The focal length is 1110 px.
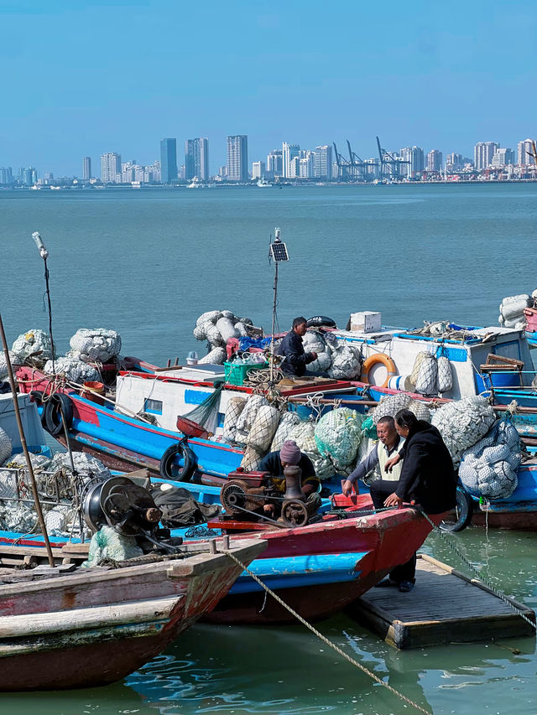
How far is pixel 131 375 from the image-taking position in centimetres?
1897

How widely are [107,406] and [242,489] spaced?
26.7ft

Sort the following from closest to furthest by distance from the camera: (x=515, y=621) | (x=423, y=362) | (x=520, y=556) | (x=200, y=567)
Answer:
(x=200, y=567)
(x=515, y=621)
(x=520, y=556)
(x=423, y=362)

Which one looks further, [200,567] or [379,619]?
[379,619]

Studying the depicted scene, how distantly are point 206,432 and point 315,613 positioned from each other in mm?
6064

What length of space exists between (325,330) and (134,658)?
1061 centimetres

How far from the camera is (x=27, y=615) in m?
9.79

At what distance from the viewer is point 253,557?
32.7ft

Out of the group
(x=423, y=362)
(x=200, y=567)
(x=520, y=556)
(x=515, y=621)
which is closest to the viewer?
(x=200, y=567)

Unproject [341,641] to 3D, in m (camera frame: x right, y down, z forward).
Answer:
(0.75, 2.92, 11.42)

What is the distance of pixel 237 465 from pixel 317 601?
17.1 ft

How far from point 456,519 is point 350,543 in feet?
15.7

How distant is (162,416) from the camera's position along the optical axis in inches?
730

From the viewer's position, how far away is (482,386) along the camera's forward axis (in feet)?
58.7

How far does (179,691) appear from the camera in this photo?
34.4 feet

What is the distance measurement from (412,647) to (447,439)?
433 cm

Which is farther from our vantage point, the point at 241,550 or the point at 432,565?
the point at 432,565

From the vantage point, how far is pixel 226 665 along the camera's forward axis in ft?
36.1

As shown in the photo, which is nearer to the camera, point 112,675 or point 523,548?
point 112,675

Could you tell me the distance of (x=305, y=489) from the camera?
39.7 feet

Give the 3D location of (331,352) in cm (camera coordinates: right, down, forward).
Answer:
(105, -8, 1867)

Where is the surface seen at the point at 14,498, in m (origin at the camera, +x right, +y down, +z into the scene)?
(-2.86, 1.59, 12.55)

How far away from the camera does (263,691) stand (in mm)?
10508
